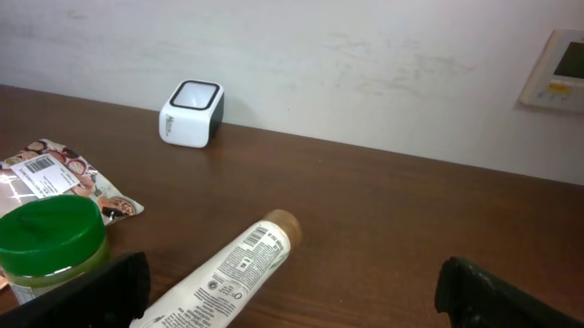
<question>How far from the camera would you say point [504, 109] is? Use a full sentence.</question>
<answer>The camera is separated from point [504, 109] by 550 millimeters.</answer>
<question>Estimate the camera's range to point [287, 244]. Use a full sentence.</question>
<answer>From the viewpoint of this photo, point [287, 244] is 295 millimeters away.</answer>
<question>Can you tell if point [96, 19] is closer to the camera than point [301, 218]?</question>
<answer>no</answer>
